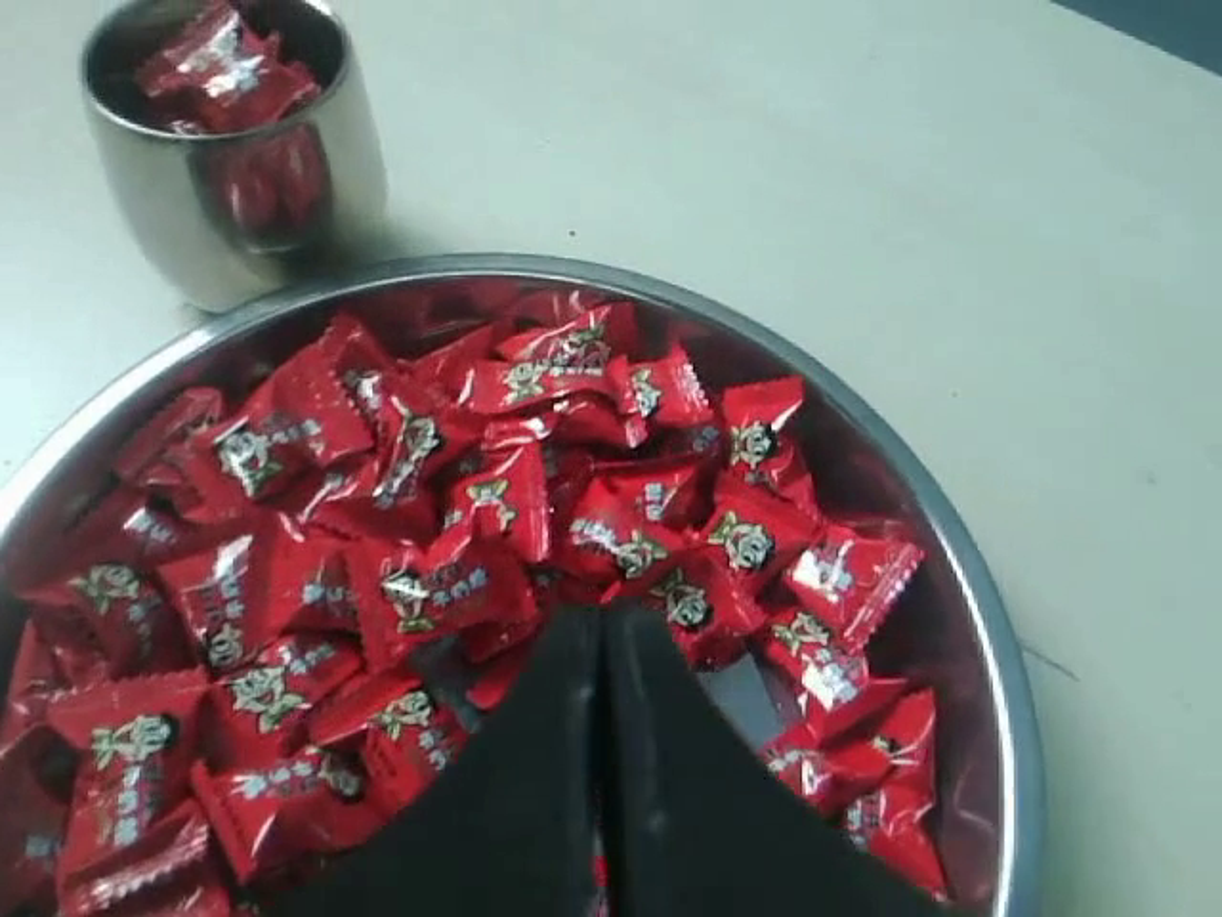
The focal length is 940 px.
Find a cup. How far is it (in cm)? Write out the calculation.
Pixel: (243, 214)
Endpoints: (107, 176), (368, 101)
Span in pixels = sqrt((368 - 107)^2 + (176 - 101)^2) = 272 px
Actual span: about 6.8 cm
Distance from the camera = focal length * actual span / span in pixels = 940 * 6.8 / 272 = 23.5 cm
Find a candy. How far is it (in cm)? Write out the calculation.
Pixel: (846, 577)
Endpoints: (811, 546), (892, 604)
Span in pixels = sqrt((892 - 811)^2 + (604 - 546)^2) = 100 px
Actual span: about 2.4 cm
Distance from the camera = focal length * actual span / span in pixels = 940 * 2.4 / 100 = 22.6 cm
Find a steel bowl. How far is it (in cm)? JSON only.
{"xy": [948, 639], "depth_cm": 21.7}
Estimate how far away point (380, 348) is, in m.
0.25
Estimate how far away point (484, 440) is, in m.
0.24
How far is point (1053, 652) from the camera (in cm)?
25.2
